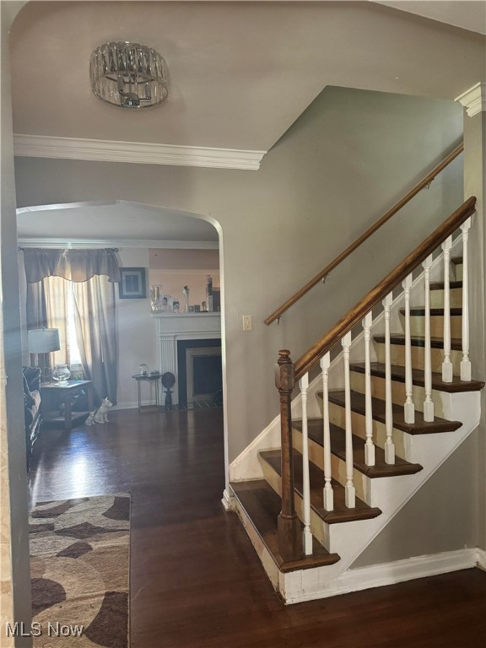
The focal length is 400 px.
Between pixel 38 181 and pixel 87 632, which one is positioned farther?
pixel 38 181

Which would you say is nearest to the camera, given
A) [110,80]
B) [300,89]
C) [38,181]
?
[110,80]

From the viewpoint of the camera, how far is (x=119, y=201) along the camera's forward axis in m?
2.64

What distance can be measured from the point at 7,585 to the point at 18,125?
2.26 metres

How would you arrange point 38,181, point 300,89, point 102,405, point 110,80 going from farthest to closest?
point 102,405 > point 38,181 > point 300,89 > point 110,80

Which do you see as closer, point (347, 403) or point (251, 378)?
point (347, 403)

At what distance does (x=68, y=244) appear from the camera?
227 inches

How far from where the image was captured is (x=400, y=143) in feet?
10.3

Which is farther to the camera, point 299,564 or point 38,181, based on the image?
point 38,181

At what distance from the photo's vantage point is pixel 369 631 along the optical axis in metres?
1.70

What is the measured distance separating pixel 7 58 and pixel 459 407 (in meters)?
2.30

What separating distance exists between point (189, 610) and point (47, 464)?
2.57 meters

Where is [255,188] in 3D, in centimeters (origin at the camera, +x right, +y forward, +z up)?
(9, 281, 94)

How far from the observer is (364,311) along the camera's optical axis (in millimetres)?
1893

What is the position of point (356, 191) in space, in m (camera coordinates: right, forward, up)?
(0.86, 3.04, 1.00)

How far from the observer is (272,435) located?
2865 millimetres

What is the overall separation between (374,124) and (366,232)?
852mm

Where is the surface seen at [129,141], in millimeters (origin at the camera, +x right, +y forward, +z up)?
(-701, 2486, 1128)

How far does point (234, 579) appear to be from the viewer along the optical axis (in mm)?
2055

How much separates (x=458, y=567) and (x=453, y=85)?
2491 mm

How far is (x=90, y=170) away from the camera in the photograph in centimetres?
256

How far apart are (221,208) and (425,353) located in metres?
1.60

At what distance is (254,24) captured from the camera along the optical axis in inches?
60.2
